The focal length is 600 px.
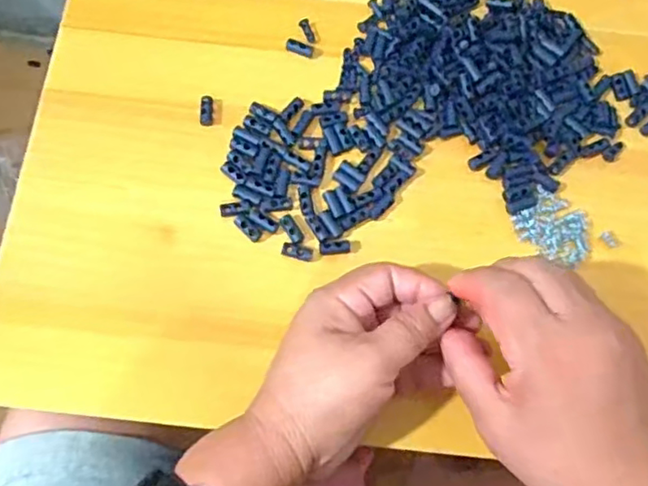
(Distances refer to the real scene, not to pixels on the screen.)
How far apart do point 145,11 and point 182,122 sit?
0.09 metres

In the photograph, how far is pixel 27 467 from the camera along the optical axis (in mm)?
336

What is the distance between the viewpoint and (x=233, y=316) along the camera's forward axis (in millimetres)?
341

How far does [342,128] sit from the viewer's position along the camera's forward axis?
38.3cm

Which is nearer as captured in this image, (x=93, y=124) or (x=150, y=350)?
(x=150, y=350)

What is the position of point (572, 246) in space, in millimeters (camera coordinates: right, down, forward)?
(149, 2, 371)

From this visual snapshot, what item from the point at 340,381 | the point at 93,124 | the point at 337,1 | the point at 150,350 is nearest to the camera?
the point at 340,381

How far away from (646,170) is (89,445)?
0.38 meters

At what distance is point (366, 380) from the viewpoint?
10.81 inches

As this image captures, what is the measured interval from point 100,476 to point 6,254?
138 mm

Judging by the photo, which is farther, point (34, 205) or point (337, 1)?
point (337, 1)

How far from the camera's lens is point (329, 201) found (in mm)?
365

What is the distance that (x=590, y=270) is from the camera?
1.225 feet

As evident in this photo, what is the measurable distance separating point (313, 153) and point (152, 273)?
122 mm

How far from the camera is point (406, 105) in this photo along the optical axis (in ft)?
1.28

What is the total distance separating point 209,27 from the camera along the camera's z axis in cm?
40.1

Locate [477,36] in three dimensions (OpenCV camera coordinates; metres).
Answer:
(0.100, -0.135, 0.402)

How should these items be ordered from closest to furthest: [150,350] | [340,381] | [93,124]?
1. [340,381]
2. [150,350]
3. [93,124]

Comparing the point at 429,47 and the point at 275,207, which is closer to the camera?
the point at 275,207

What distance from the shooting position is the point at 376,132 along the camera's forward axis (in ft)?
1.26

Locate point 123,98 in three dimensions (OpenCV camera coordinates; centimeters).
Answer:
(-12.9, -9.2, 38.2)

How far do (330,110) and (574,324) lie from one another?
0.20 metres

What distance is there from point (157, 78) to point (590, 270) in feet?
0.97
